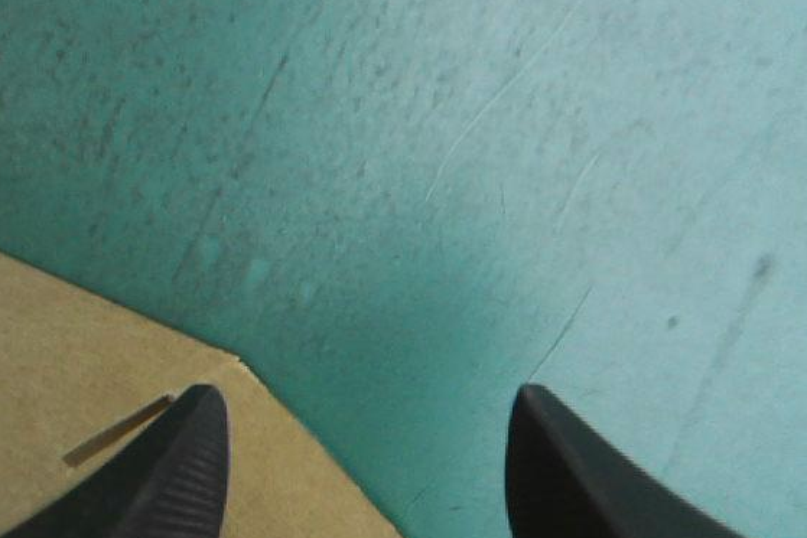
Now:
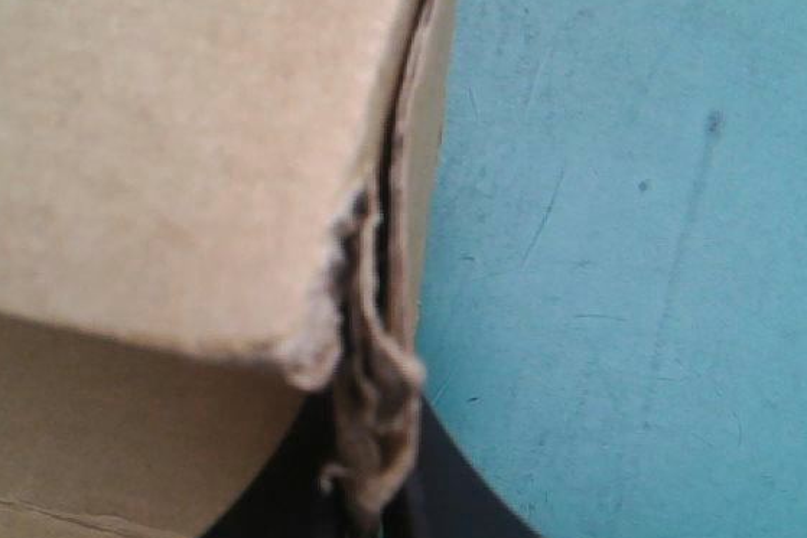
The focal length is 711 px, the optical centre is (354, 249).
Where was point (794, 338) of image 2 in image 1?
[805, 510]
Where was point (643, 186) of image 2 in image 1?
[672, 322]
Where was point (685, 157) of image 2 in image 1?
[724, 298]
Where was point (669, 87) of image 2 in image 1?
[721, 219]
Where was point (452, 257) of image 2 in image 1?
[455, 360]
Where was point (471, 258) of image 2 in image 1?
[475, 365]
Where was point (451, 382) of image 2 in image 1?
[432, 489]
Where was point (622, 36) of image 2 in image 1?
[680, 155]
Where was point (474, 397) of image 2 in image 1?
[455, 507]
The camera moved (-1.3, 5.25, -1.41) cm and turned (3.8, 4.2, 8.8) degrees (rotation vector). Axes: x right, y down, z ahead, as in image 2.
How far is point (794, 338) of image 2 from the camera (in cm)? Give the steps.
In image 1: (805, 510)
Lens distortion: small
Without the rotation = (805, 510) rotated by (-3.8, -4.2, -8.8) degrees = (781, 484)
Disparity in y = 484 - 338 = 146 px
Pixels from centre = 484 - 249 = 235 px
Depth = (focal length × move down - pixels from centre × move ahead) / disparity = (711 × 5.25 - 235 × (-1.41)) / 146 = (3732.75 - (-331.35)) / 146 = 4064.1 / 146 = 27.8 cm
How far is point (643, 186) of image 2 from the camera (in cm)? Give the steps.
In image 1: (672, 322)
Lens distortion: small
Without the rotation = (672, 322) rotated by (-3.8, -4.2, -8.8) degrees = (624, 322)
Disparity in y = 322 - 186 = 136 px
Pixels from centre = 322 - 249 = 73 px
Depth = (focal length × move down - pixels from centre × move ahead) / disparity = (711 × 5.25 - 73 × (-1.41)) / 136 = (3732.75 - (-102.93)) / 136 = 3835.68 / 136 = 28.2 cm
